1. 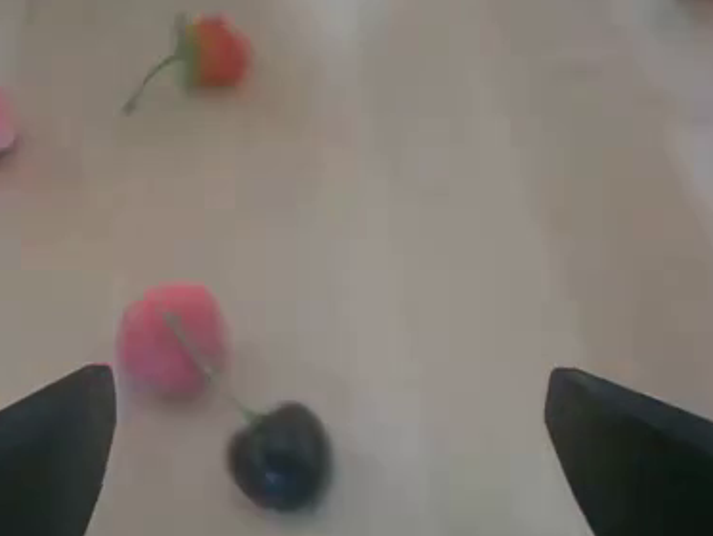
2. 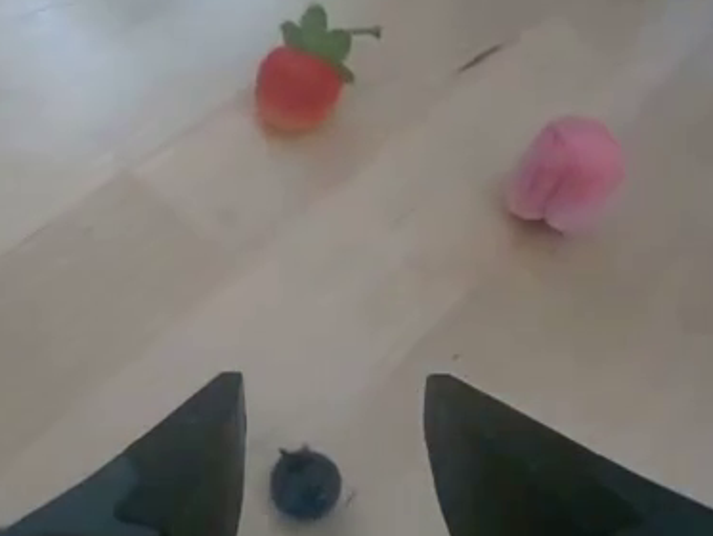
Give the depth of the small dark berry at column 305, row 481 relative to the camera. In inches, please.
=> approx. 5.5 in
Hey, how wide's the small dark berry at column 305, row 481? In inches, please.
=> approx. 0.6 in
